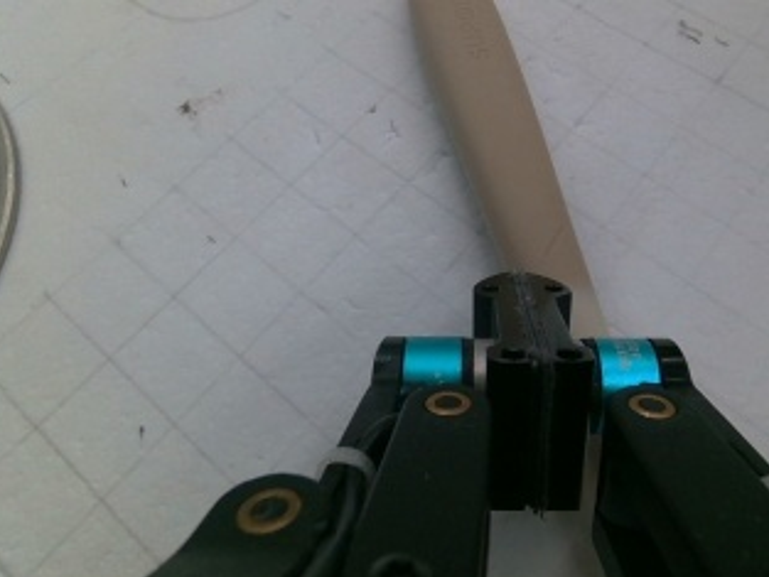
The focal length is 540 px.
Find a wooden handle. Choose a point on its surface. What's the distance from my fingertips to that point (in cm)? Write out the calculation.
Where the fingertips would meet: at (510, 329), depth: about 11.4 cm
Wooden handle: at (477, 79), depth: about 13.7 cm
Forward = object depth - fingertip depth = 13.7 - 11.4 = 2.3 cm
Right of the fingertips: about -0.6 cm
Down from the fingertips: about -6.3 cm
Total distance = sqrt(forward^2 + right^2 + down^2) = sqrt(2.3^2 + (-0.6)^2 + (-6.3)^2) = 6.7 cm
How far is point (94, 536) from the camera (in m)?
0.110
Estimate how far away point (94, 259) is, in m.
0.134
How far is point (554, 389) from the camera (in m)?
0.071
